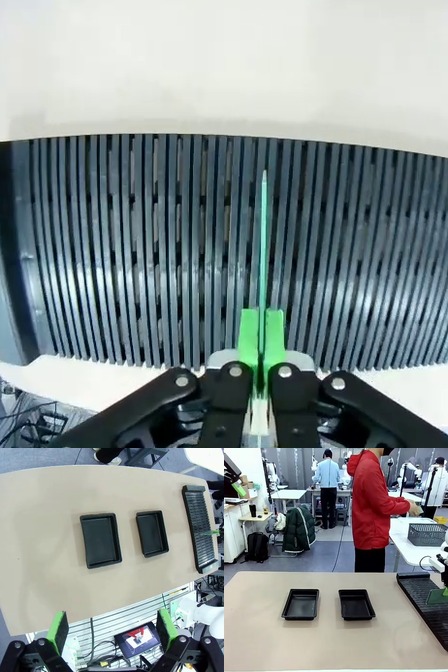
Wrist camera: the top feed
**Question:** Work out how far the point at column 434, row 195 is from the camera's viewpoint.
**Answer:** I'd say 8.5 inches.

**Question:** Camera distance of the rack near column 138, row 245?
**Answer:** Looks like 9.1 inches.

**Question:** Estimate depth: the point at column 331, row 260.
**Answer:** The depth is 9.1 inches.

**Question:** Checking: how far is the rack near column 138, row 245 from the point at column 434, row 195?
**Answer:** The distance is about 8.4 inches.

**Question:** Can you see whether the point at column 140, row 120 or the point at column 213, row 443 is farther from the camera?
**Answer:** The point at column 140, row 120 is further away.

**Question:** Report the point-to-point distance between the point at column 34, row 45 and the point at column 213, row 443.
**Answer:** About 11.1 inches.

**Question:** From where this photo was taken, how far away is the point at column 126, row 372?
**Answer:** Somewhere near 11.0 inches.

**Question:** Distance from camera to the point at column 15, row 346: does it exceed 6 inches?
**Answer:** yes

